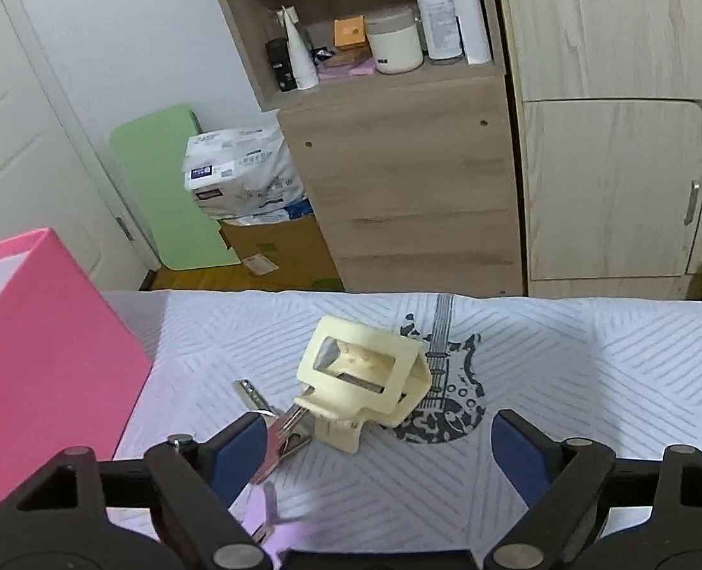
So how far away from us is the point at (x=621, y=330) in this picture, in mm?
195 mm
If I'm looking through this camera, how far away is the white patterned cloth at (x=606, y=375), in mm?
181 mm
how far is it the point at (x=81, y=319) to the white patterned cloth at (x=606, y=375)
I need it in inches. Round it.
10 in
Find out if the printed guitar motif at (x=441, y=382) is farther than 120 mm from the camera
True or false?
True
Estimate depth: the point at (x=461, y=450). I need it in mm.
178 mm
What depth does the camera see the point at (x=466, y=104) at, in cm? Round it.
79 cm
